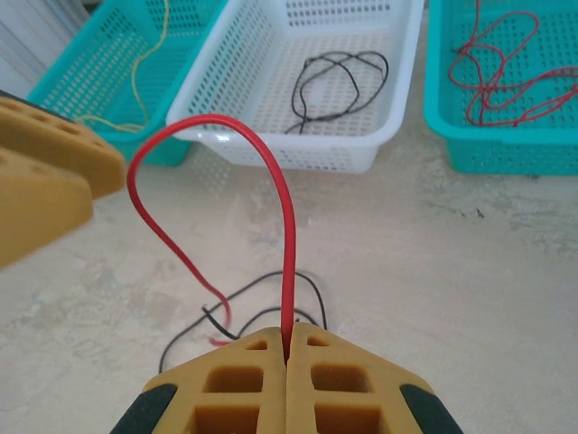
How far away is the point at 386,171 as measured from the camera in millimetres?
428

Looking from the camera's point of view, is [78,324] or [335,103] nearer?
[78,324]

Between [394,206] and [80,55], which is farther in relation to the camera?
[80,55]

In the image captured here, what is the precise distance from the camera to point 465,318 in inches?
12.95

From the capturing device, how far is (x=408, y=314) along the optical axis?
34.3 cm

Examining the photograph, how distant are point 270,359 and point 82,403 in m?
0.417

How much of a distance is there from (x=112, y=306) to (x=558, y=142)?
485 millimetres

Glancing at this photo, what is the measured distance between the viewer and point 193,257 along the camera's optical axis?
0.438 metres

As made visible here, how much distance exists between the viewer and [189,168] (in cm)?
51.4

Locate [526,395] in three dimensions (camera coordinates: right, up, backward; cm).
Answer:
(19.7, -14.8, -29.0)

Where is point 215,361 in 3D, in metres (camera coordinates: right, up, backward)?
(-0.015, -0.030, -0.073)

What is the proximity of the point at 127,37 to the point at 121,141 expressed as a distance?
0.348 meters

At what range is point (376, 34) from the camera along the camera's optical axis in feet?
1.781

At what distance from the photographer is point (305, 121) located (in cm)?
48.7

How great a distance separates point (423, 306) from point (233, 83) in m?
0.379

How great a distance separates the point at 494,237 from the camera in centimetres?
35.8

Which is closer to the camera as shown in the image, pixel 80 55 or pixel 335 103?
pixel 335 103
